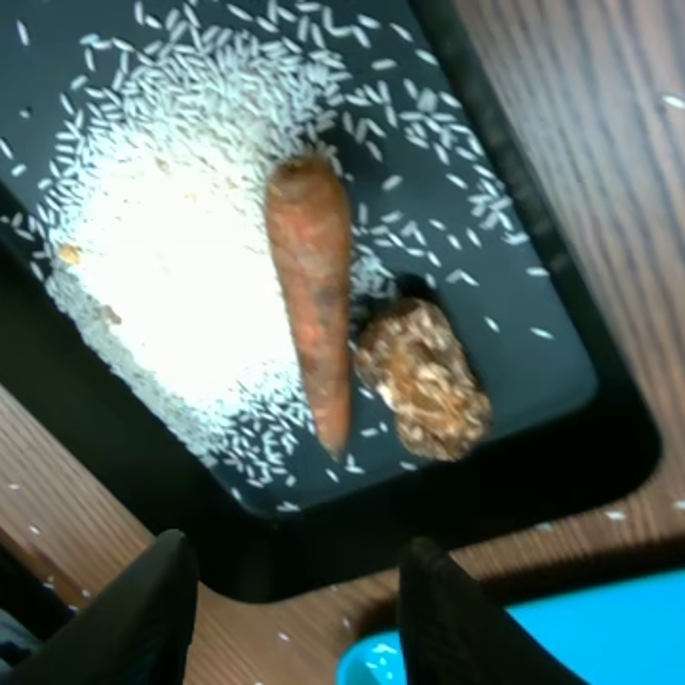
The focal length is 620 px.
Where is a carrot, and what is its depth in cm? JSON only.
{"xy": [307, 196], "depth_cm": 17.8}
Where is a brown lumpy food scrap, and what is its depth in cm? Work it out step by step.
Location: (413, 368)
Edge pixels: (389, 404), (464, 356)
Apparent span = sqrt((464 - 389)^2 + (404 - 356)^2) = 89 px
True span ≈ 3.2 cm
Depth = focal length * true span / apparent span = 620 * 3.2 / 89 = 22.3 cm
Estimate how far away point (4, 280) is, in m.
0.236
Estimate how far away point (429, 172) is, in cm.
19.6
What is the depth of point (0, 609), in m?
0.330
